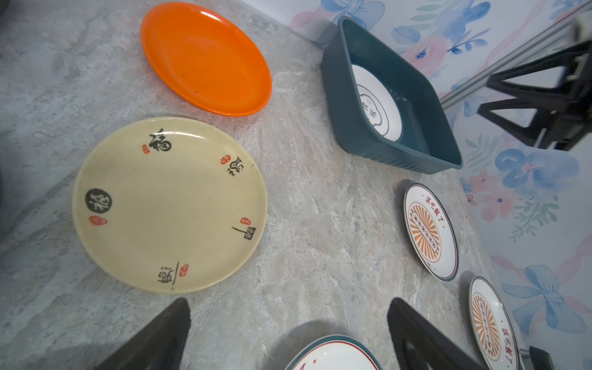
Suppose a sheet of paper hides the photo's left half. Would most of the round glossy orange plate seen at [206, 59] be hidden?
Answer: yes
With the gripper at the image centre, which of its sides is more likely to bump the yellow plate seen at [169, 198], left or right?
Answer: left
